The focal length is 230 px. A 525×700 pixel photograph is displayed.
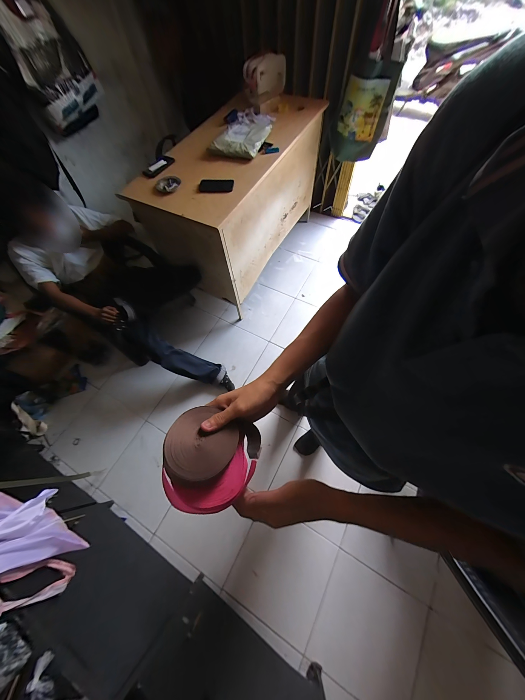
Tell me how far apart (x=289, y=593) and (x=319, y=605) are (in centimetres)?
13.6

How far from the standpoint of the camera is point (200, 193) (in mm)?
1008

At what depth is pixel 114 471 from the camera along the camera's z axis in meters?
1.21

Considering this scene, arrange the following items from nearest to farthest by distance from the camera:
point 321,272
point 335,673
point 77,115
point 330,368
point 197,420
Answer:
point 197,420 → point 330,368 → point 335,673 → point 77,115 → point 321,272

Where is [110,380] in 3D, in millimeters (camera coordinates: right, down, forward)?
(-913, 183, 1391)

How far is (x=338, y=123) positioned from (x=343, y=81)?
0.555 feet

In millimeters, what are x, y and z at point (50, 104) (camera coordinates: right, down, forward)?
(-928, -1073, 1012)

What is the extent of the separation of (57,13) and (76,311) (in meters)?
1.10

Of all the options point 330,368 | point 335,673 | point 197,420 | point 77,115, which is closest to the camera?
point 197,420

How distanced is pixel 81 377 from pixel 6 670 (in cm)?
122.9

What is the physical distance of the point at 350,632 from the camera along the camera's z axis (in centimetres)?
95.4

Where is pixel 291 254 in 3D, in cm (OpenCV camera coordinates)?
(22.5, -74.7, 180.7)

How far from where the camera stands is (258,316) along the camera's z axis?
1.61 meters

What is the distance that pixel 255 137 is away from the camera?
1126 mm

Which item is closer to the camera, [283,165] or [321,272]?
[283,165]

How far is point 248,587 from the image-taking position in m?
1.01

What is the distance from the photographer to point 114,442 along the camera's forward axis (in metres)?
1.28

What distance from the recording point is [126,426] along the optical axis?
4.374ft

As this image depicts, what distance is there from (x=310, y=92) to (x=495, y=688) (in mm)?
2961

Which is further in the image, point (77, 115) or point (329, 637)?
point (77, 115)

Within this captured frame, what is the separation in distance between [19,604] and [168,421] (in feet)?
2.67

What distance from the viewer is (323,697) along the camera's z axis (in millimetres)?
774

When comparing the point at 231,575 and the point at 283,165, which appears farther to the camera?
the point at 283,165
